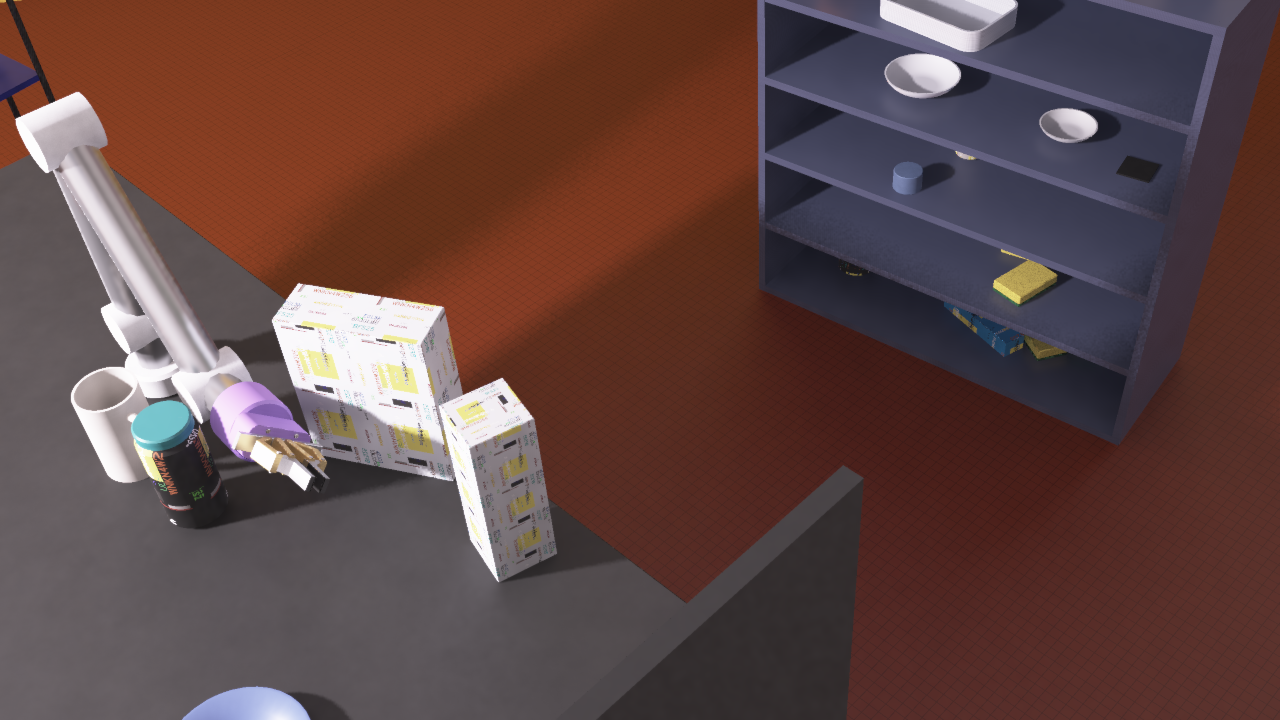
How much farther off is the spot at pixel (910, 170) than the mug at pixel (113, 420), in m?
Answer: about 1.15 metres
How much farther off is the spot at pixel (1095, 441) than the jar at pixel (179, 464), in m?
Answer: about 1.22 metres
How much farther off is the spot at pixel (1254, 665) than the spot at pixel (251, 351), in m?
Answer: about 0.57 metres
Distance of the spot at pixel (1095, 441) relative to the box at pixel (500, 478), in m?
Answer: about 1.66 metres
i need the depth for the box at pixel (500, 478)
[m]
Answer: about 1.31 metres
